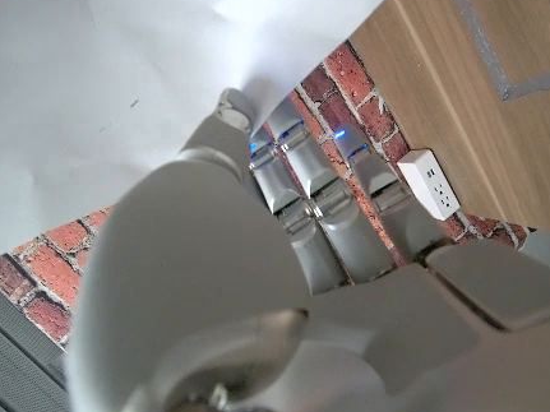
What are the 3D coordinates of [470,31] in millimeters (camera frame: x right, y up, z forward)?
(244, 200, 344)

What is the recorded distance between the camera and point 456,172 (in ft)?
1.75

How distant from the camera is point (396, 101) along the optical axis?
1.888 ft

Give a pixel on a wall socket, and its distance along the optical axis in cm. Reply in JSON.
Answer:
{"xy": [431, 186], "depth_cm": 57.1}

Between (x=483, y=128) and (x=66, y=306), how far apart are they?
0.80 m

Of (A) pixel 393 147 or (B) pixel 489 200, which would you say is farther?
(A) pixel 393 147

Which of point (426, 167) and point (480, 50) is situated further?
point (426, 167)

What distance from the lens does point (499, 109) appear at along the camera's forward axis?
368mm

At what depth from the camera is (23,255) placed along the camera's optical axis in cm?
58.2

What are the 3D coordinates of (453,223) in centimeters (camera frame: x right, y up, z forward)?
(42.0, -3.9, 63.6)

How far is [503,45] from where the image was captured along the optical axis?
31.7 cm

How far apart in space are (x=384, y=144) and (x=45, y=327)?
0.79m

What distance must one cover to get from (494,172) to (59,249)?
79.7 cm

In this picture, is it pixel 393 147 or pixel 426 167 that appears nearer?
pixel 426 167

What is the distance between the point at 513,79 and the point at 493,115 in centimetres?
6.2

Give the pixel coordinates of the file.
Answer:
(139,83)

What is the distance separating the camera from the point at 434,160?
1.850 feet

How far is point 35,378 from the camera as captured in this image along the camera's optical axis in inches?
47.11

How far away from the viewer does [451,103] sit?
443mm
